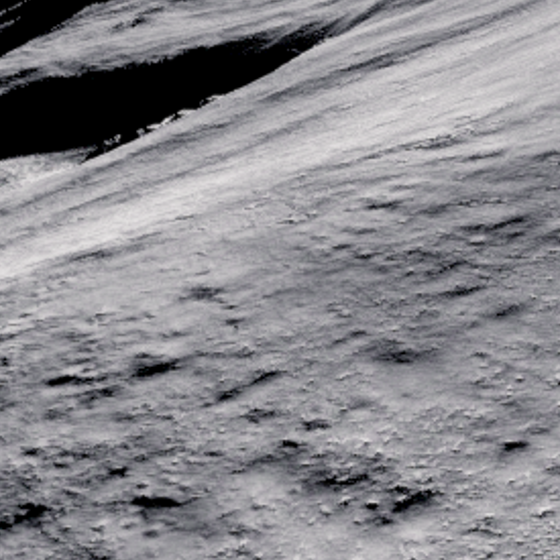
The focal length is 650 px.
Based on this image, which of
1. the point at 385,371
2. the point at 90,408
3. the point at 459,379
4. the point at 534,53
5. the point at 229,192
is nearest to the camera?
the point at 459,379

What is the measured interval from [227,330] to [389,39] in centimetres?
5509

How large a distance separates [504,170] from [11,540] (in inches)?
499

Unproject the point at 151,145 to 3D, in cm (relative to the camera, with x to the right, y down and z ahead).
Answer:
(-1062, -1094, 5813)

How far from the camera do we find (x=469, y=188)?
15134mm

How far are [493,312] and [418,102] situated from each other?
21466mm

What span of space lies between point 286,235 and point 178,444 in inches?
313

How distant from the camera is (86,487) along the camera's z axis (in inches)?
381

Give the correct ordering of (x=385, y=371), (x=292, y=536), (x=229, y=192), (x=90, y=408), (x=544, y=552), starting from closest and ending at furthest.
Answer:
(x=544, y=552) → (x=292, y=536) → (x=385, y=371) → (x=90, y=408) → (x=229, y=192)

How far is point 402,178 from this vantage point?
57.9 ft

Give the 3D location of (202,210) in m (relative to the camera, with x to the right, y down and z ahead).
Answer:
(-2.61, -2.27, 23.44)

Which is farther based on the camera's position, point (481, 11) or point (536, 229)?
point (481, 11)

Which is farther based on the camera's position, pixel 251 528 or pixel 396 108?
pixel 396 108

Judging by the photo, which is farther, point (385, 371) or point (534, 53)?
point (534, 53)

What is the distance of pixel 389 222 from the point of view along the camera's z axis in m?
15.0

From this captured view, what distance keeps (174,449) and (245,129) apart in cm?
4126

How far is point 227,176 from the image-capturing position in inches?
1249

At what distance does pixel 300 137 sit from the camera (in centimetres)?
3591

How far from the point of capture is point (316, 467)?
27.1 ft

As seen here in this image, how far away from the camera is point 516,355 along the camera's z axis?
892 centimetres

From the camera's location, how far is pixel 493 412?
8.03 metres

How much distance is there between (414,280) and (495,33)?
38.5 m

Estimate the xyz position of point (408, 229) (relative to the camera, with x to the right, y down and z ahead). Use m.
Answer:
(2.81, -1.04, 14.25)
